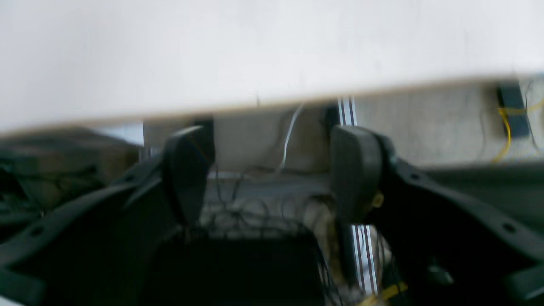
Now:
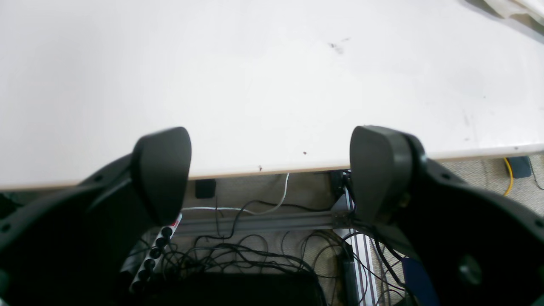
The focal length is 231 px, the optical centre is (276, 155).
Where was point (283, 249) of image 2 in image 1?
[283, 212]
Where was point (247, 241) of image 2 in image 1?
[249, 205]
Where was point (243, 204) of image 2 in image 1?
[243, 168]
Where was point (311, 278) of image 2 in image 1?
[310, 242]
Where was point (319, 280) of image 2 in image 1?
[318, 242]
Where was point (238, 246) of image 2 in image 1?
[240, 211]
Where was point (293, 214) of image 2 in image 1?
[292, 180]
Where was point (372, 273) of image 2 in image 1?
[368, 233]
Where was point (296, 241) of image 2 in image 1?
[296, 205]
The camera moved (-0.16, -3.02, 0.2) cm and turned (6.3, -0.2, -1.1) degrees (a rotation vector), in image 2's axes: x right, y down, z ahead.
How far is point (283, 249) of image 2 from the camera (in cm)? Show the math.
Same point in image 1: (283, 212)
Lens distortion: small
Without the rotation = (283, 212) rotated by (-6.3, 0.2, 1.1) degrees = (283, 240)
Disparity in y = 240 − 249 = -9 px, too small to triangulate
Estimated depth ≈ 92.3 cm
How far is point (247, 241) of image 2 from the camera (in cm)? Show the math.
Same point in image 1: (249, 205)
Lens distortion: small
Without the rotation = (249, 205) rotated by (-6.3, 0.2, 1.1) degrees = (248, 232)
Disparity in y = 232 − 241 = -9 px, too small to triangulate
Estimated depth ≈ 95.2 cm
